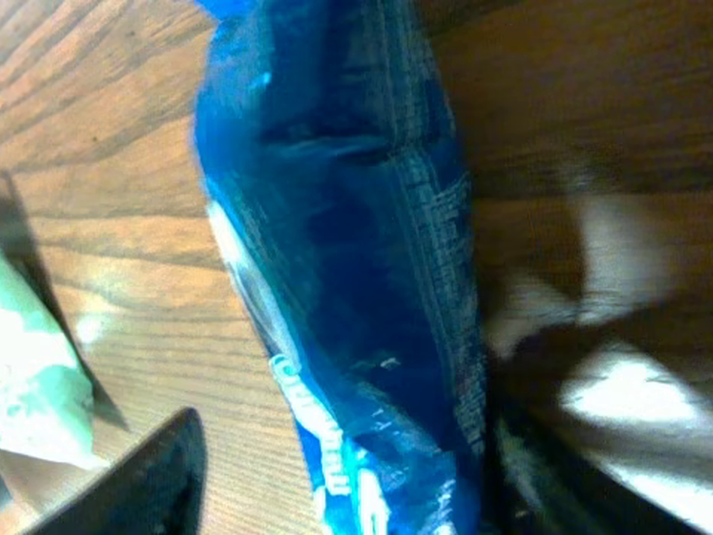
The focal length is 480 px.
### What's the depth to the point at [618, 292]?
2.9 inches

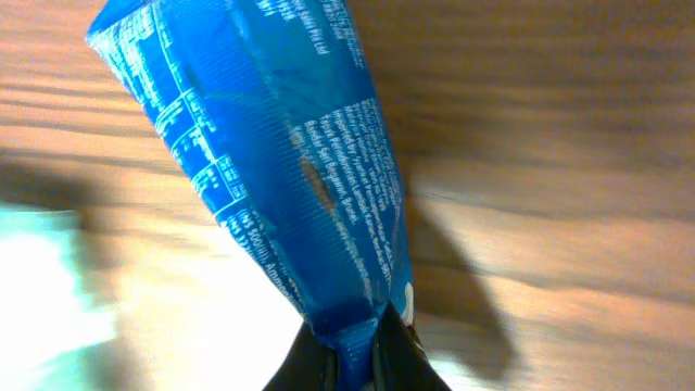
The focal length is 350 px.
### What's the depth to the point at [356, 328]?
2.7 inches

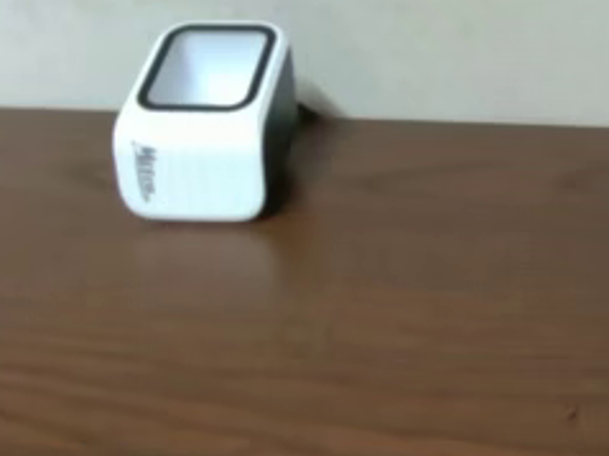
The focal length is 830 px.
### What's the depth to the point at [406, 383]?
14.4 inches

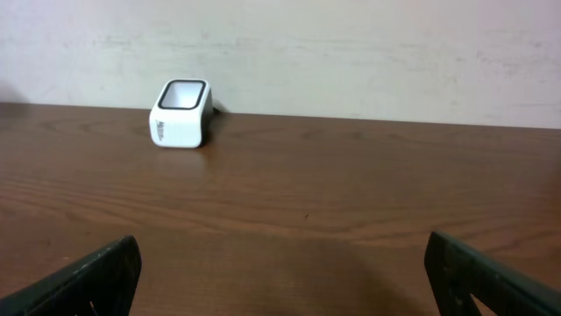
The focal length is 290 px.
### What's the depth to the point at [330, 38]?
20.2 inches

